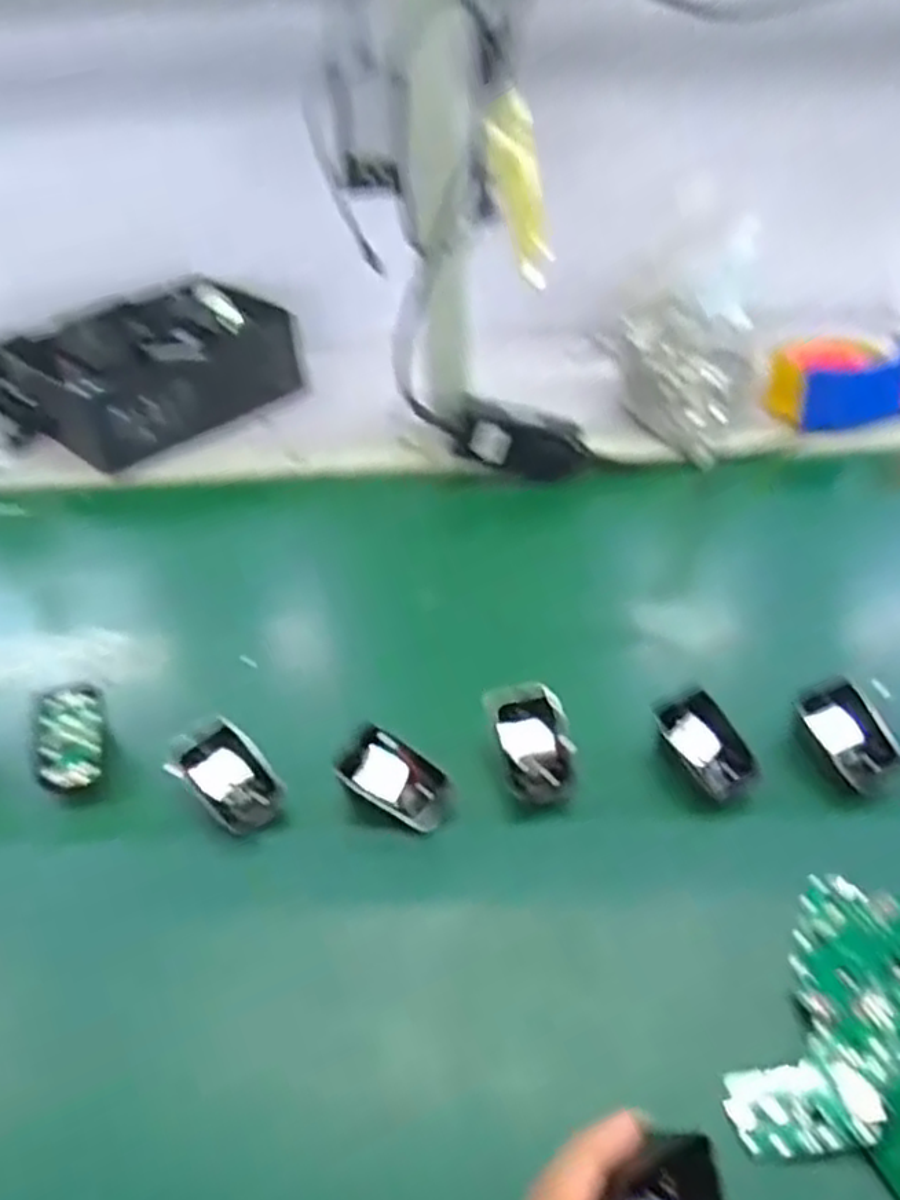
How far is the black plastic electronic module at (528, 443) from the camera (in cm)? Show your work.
Edges: (456, 423), (587, 460)
True span ≈ 12.2 cm
Span in the image = sqrt((587 - 456)^2 + (460 - 423)^2) = 136 px
Focal length ≈ 890 px
Distance = focal length * true span / span in the image = 890 * 12.2 / 136 = 79.8 cm
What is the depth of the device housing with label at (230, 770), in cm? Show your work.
Edges: (186, 736), (274, 823)
True span ≈ 7.8 cm
Span in the image = sqrt((274 - 186)^2 + (823 - 736)^2) = 124 px
Distance = focal length * true span / span in the image = 890 * 7.8 / 124 = 56.0 cm
